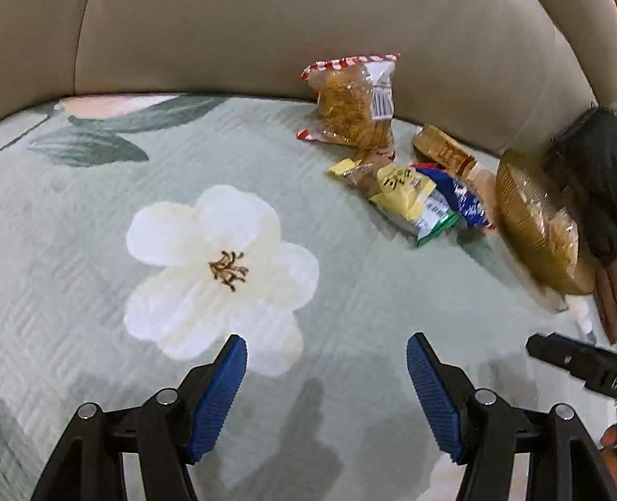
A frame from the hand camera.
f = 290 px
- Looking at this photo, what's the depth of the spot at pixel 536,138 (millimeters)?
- 458 mm
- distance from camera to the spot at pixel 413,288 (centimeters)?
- 24.0 cm
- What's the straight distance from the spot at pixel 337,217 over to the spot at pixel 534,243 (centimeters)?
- 27.1 cm
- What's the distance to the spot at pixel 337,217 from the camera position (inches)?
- 9.8 in
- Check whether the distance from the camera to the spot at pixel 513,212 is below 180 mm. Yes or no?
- no
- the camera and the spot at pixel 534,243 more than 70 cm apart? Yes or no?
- no
